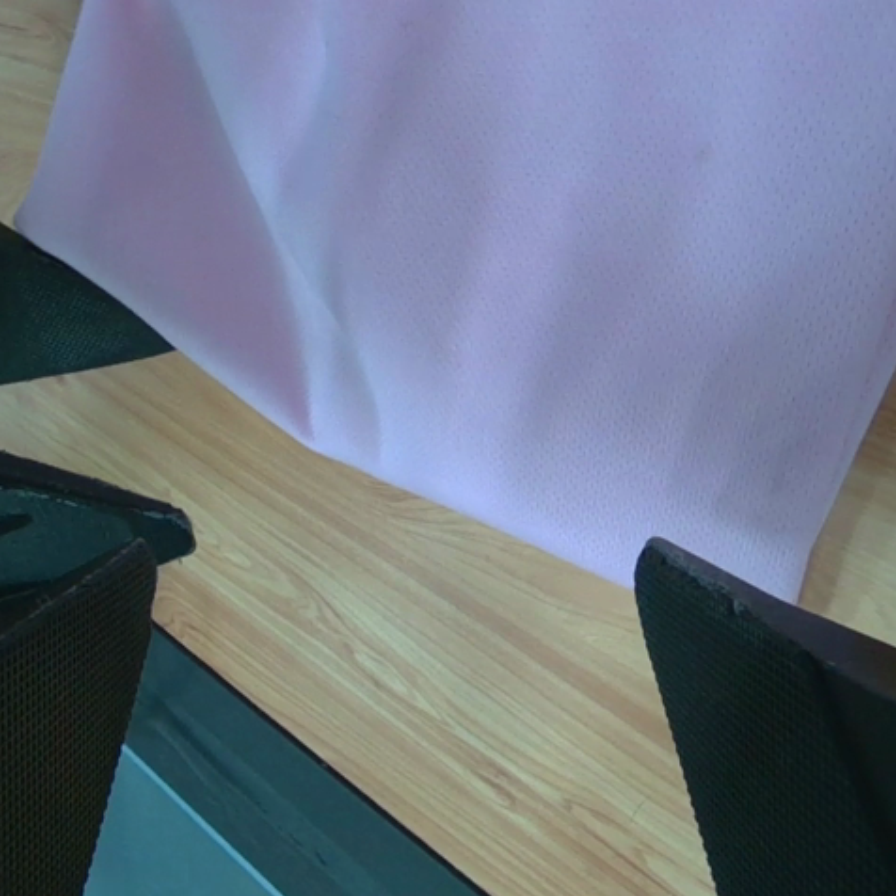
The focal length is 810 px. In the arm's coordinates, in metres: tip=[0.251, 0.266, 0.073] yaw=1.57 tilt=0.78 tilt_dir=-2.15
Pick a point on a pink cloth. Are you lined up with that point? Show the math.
Pink cloth: at (533, 236)
Going straight down, the gripper lands at: (534, 450)
Gap right in the image ≈ -0.007 m
Gap up in the image ≈ 0.045 m
Image right, in the arm's axes = (cos(yaw), sin(yaw)) = (cos(1.57), sin(1.57)) = (0.001, 1.000)
Image up, in the arm's axes = (-sin(yaw), cos(yaw)) = (-1.000, 0.001)
Move = gap right × image right + gap up × image up = -0.007 × (0.001, 1.000) + 0.045 × (-1.000, 0.001) = (-0.045, -0.007) m
New position = tip + move = (0.251, 0.266) + (-0.045, -0.007) = (0.206, 0.259) m
Distance to move = √((-0.045)² + (-0.007)²) = 0.046 m
Lined up (within 0.02 m)? 0.046 ≥ 0.02, so no
